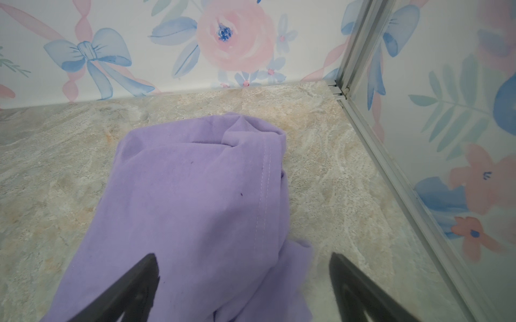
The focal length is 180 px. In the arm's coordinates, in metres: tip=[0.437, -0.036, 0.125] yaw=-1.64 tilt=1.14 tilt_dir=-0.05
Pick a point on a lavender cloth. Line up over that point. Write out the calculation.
Lavender cloth: at (194, 201)
Going straight down, the gripper lands at: (244, 278)
Error right in the picture ≈ -0.044 m
Error up in the picture ≈ 0.053 m
Picture right, in the arm's axes = (cos(yaw), sin(yaw)) = (cos(-1.64), sin(-1.64)) = (-0.069, -0.998)
Picture up, in the arm's axes = (-sin(yaw), cos(yaw)) = (0.998, -0.069)
Move = error right × picture right + error up × picture up = -0.044 × (-0.069, -0.998) + 0.053 × (0.998, -0.069) = (0.056, 0.040) m
New position = tip + move = (0.437, -0.036) + (0.056, 0.040) = (0.493, 0.004) m
Length of the move = √(0.056² + 0.040²) = 0.069 m
Lined up before the move (within 0.02 m)? 0.069 ≥ 0.02, so no
